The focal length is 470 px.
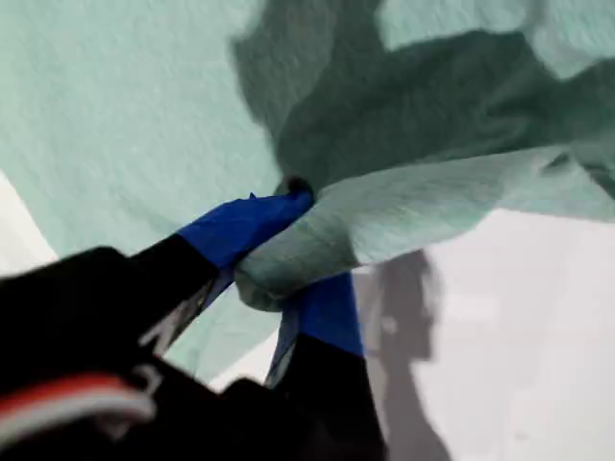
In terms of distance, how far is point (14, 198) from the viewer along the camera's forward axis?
0.32m

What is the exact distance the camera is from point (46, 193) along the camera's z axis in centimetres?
31.1

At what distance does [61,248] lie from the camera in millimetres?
333

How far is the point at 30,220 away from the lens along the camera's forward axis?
0.33m
